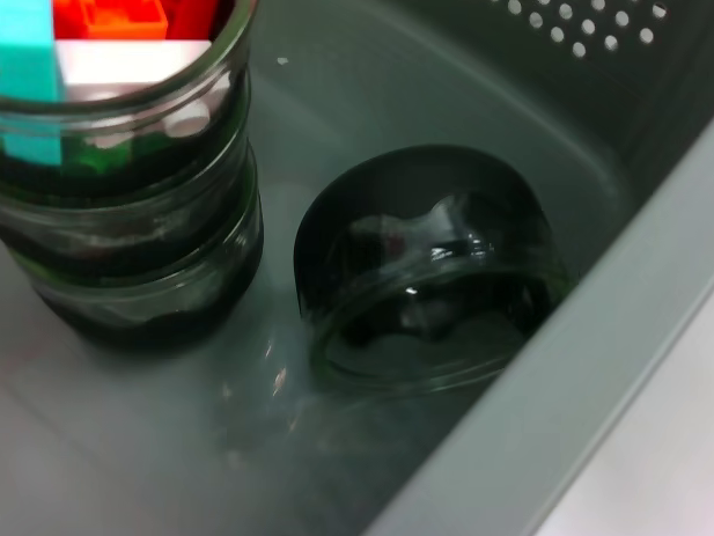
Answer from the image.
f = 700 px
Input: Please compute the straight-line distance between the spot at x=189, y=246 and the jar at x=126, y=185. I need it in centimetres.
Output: ~3.5 centimetres
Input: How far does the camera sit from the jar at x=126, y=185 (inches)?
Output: It's about 6.0 inches away.
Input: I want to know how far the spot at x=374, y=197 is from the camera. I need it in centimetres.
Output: It's 18.1 centimetres away.
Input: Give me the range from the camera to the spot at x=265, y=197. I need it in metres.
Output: I'd say 0.265 metres.
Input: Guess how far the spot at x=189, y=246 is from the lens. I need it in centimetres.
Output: The spot at x=189, y=246 sits about 18.5 centimetres away.
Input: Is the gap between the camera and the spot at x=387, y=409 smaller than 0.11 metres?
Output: No
